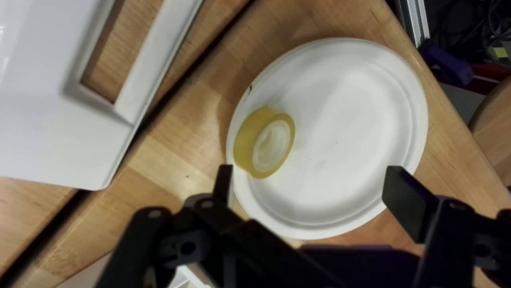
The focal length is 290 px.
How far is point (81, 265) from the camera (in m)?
0.224
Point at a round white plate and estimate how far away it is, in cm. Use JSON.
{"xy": [341, 83], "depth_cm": 20.5}
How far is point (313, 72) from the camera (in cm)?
19.1
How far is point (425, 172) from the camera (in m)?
0.276
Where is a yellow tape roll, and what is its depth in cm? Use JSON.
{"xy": [265, 137], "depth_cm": 18.8}
